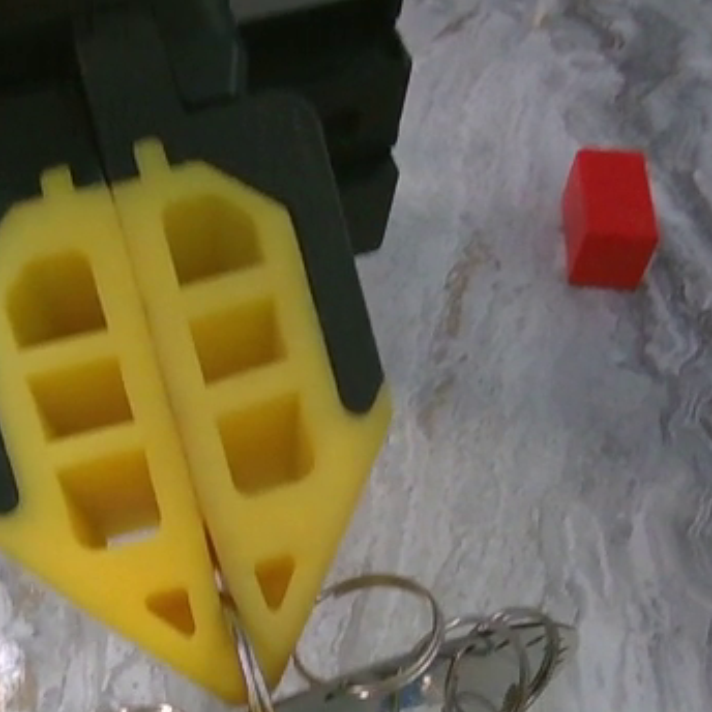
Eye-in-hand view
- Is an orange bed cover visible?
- No
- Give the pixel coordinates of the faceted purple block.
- I don't see any faceted purple block in this image.
